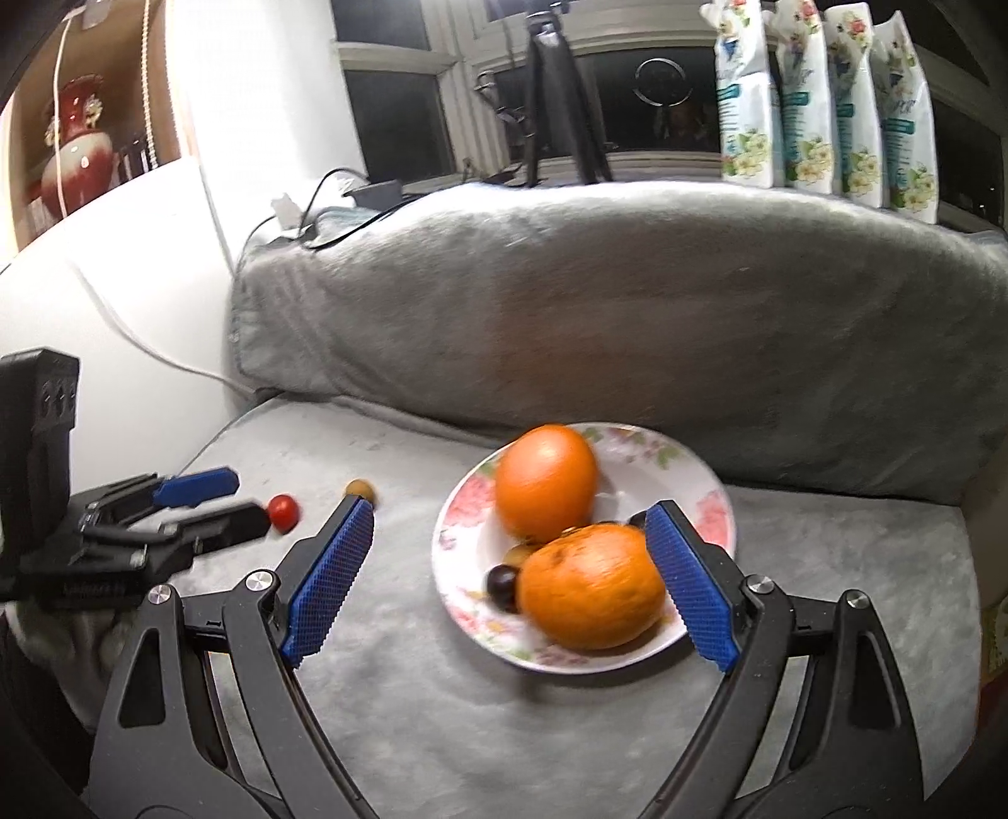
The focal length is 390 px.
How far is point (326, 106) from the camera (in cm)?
48.5
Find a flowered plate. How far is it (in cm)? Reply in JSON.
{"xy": [646, 467], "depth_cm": 25.4}
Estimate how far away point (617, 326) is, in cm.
22.5
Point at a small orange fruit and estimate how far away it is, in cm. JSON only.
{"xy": [547, 473], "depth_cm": 21.4}
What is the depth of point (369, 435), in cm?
38.1
